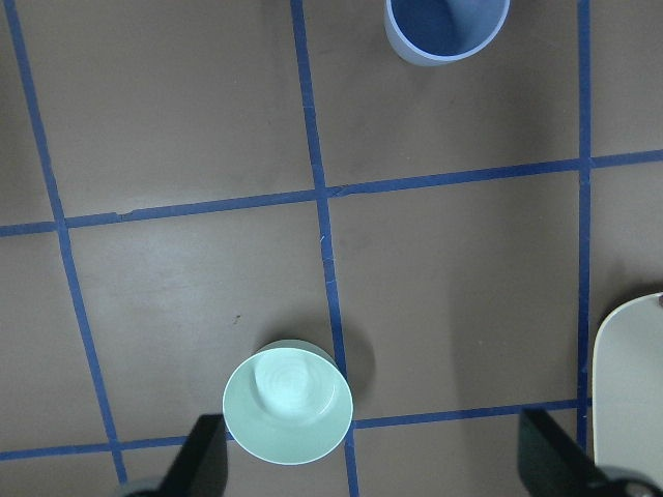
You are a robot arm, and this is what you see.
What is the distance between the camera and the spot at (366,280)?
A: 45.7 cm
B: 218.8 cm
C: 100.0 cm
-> A: 45.7 cm
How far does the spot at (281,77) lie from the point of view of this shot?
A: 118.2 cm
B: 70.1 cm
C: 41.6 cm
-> C: 41.6 cm
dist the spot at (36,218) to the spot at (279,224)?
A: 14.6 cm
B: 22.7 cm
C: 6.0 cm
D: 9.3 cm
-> B: 22.7 cm
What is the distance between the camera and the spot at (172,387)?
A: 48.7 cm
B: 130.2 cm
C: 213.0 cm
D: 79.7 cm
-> A: 48.7 cm
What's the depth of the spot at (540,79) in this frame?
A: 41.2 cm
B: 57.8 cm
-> A: 41.2 cm
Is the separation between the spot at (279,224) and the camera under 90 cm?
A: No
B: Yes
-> B: Yes
